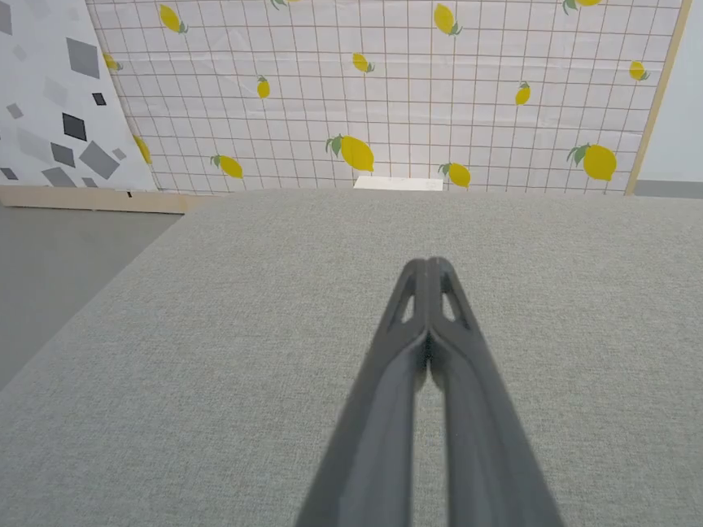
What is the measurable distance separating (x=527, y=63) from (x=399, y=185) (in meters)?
0.40

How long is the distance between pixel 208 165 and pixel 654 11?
1.10 meters

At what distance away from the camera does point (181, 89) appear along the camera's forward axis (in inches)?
39.03

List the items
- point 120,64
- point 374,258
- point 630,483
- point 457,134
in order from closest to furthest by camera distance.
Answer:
1. point 630,483
2. point 374,258
3. point 457,134
4. point 120,64

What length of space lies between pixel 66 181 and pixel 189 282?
1.16m

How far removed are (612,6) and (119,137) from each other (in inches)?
48.02

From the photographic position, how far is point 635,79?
0.74 m

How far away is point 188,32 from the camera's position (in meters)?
0.90

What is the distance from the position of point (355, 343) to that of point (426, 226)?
16.6cm

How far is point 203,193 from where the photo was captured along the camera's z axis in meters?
1.17

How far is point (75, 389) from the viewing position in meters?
0.30

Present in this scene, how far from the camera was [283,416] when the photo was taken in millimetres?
254

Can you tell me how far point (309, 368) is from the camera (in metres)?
0.28

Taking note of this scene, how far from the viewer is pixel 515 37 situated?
75.3 cm

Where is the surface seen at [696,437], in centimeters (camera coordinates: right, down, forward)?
(19.6, 10.2, 19.9)

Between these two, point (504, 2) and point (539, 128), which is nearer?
point (504, 2)

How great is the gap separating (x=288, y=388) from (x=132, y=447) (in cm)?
9.5

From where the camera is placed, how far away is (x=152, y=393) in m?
0.29

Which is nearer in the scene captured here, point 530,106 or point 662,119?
point 530,106

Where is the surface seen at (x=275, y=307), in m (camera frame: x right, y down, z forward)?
(-0.060, 0.035, 0.332)

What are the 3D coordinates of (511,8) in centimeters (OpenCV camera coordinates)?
(31.8, -51.7, 72.5)

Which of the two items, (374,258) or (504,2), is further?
(504,2)

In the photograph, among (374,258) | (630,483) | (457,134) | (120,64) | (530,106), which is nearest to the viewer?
(630,483)
